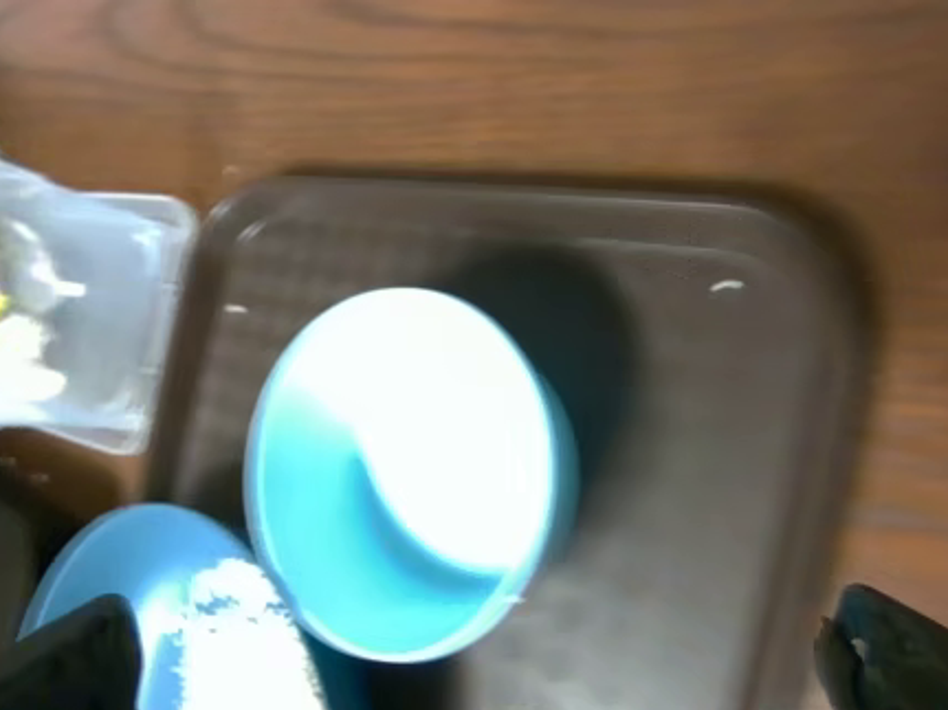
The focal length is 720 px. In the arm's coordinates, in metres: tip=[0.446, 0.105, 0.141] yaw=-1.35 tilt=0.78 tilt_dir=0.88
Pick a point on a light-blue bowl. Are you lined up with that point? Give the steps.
Light-blue bowl: at (412, 480)
Where the gripper would land if it went straight down: (725, 572)
Gap right in the picture ≈ -0.117 m
Gap up in the picture ≈ 0.030 m
Picture right, in the arm's axes = (cos(yaw), sin(yaw)) = (cos(-1.35), sin(-1.35)) = (0.219, -0.976)
Picture up, in the arm's axes = (-sin(yaw), cos(yaw)) = (0.976, 0.219)
Move = gap right × picture right + gap up × picture up = -0.117 × (0.219, -0.976) + 0.030 × (0.976, 0.219) = (0.004, 0.121) m
New position = tip + move = (0.446, 0.105) + (0.004, 0.121) = (0.450, 0.226) m
Length of the move = √(0.004² + 0.121²) = 0.121 m
Lined up (within 0.02 m)? 0.121 ≥ 0.02, so no
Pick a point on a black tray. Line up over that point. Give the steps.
Black tray: at (676, 304)
Where the gripper would land if it went straight down: (725, 572)
Gap right in the picture ≈ -0.012 m
Gap up in the picture ≈ 0.086 m
Picture right, in the arm's axes = (cos(yaw), sin(yaw)) = (cos(-1.35), sin(-1.35)) = (0.219, -0.976)
Picture up, in the arm's axes = (-sin(yaw), cos(yaw)) = (0.976, 0.219)
Move = gap right × picture right + gap up × picture up = -0.012 × (0.219, -0.976) + 0.086 × (0.976, 0.219) = (0.081, 0.031) m
New position = tip + move = (0.446, 0.105) + (0.081, 0.031) = (0.527, 0.136) m
Length of the move = √(0.081² + 0.031²) = 0.087 m
Lined up before moving (within 0.02 m)? 0.087 ≥ 0.02, so no
